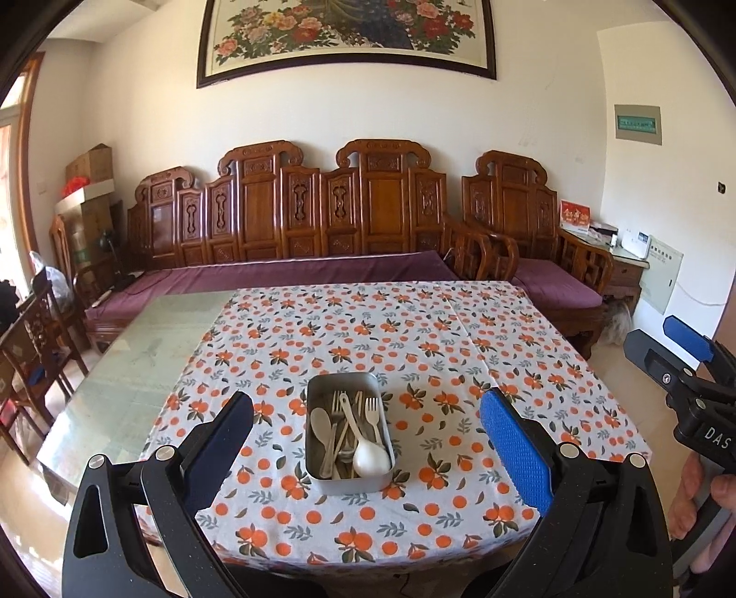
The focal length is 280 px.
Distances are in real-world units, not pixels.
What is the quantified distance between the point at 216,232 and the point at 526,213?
1900 mm

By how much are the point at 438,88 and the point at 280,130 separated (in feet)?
3.099

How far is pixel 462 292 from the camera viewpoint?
89.6 centimetres

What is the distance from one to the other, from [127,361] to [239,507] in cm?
55.9

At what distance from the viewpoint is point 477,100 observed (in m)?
1.243

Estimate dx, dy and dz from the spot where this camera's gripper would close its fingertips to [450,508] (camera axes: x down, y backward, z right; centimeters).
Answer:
(24.2, -18.8, 11.8)

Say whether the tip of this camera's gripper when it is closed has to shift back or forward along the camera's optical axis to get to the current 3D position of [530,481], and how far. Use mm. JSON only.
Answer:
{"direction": "back", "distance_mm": 64}

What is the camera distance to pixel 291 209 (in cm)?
145.6

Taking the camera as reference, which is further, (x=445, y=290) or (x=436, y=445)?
(x=445, y=290)

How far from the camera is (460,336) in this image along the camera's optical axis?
27.10 inches

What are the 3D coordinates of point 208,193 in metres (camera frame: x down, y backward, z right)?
(-0.713, -1.394, -0.953)

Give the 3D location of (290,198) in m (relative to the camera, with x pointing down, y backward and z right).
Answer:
(-0.632, -1.439, -0.427)

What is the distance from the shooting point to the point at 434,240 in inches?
60.79

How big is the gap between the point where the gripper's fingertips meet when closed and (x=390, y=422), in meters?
0.373

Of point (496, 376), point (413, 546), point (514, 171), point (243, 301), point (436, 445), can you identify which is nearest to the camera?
point (413, 546)

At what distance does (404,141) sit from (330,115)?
445mm

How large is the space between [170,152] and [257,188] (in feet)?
2.394

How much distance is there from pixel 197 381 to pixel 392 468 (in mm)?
459

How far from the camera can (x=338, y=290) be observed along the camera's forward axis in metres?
0.905

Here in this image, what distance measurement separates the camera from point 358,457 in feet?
1.224

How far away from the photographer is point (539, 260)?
1522mm

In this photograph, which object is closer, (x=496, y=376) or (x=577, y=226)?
(x=496, y=376)

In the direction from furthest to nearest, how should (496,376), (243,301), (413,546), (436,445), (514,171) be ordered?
(514,171) → (243,301) → (496,376) → (436,445) → (413,546)

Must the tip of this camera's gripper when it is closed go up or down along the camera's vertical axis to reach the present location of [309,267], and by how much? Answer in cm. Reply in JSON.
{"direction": "up", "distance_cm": 26.6}

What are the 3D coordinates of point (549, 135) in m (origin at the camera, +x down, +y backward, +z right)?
(-1.181, -1.320, 1.210)

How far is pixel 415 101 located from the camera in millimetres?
1265

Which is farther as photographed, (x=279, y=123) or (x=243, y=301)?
(x=279, y=123)
